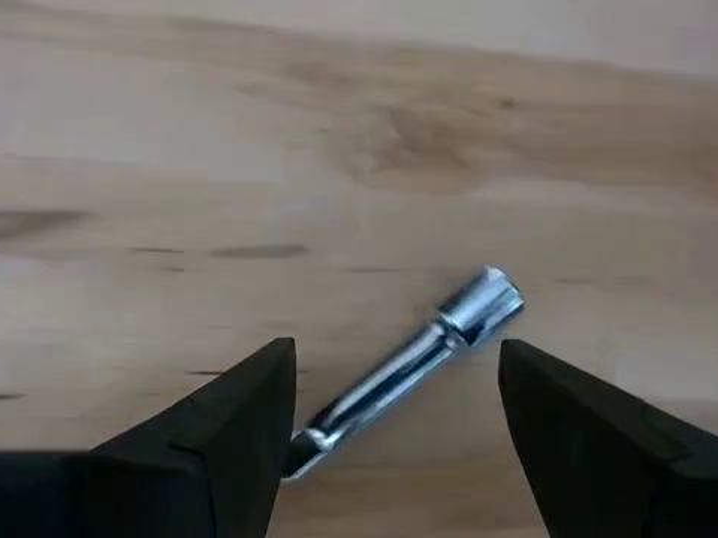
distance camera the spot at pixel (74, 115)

0.124 meters

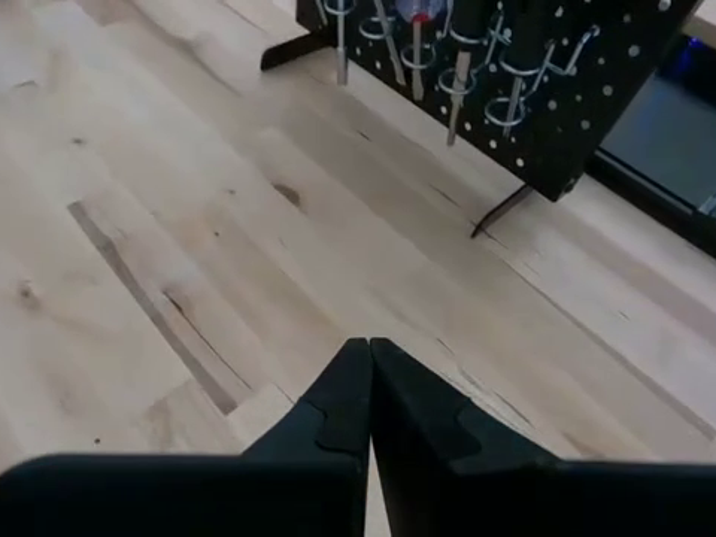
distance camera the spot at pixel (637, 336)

0.336 meters

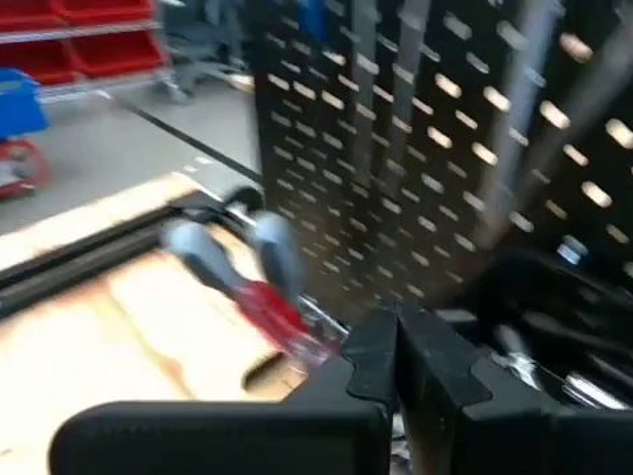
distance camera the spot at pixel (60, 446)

0.037 meters

